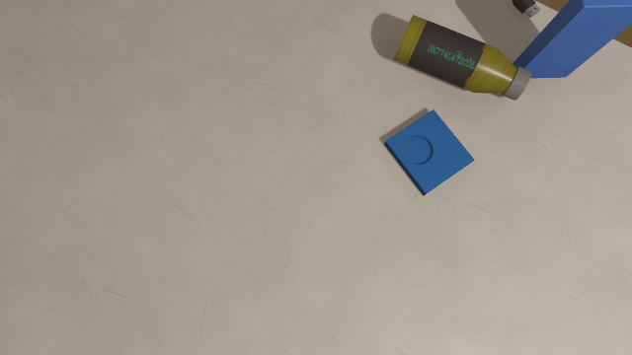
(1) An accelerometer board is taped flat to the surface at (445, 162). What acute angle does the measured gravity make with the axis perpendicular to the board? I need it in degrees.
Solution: About 0 degrees
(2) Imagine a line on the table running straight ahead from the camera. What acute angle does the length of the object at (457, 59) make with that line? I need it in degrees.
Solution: About 65 degrees
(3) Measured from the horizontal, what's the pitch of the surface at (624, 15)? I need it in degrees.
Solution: About 90 degrees
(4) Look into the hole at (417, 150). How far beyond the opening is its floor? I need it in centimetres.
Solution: About 0.3 centimeters
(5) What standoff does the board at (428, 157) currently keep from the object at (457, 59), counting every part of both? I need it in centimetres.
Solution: About 3.1 centimeters
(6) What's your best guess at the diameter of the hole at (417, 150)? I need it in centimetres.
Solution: About 3.0 centimeters
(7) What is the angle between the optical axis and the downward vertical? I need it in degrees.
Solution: About 15 degrees
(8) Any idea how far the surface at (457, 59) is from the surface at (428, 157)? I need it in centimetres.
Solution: About 9.5 centimeters
